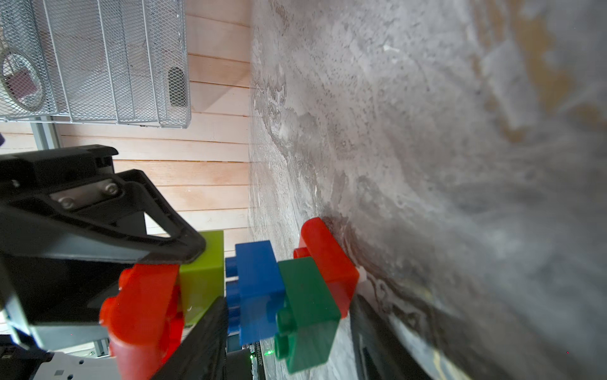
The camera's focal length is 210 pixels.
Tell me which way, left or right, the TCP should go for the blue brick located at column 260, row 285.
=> I'm going with left.
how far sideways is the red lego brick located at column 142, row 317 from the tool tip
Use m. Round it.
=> 0.05 m to the left, roughly.
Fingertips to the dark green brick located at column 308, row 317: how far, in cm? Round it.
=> Something like 2 cm.
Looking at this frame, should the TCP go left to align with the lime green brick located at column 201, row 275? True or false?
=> true
